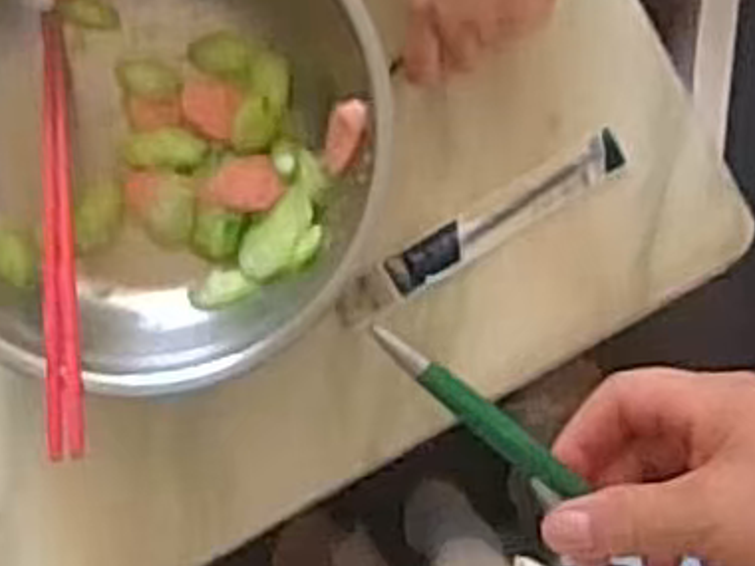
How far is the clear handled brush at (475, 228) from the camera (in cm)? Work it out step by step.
Edge pixels: (343, 313), (622, 147)
True size across the view ~ 17.5 cm
Size in pixels = sqrt((622 - 343)**2 + (313 - 147)**2) = 325 px
Focal length ~ 1390 px
Distance from the camera = focal length * true size / size in pixels = 1390 * 17.5 / 325 = 74.8 cm
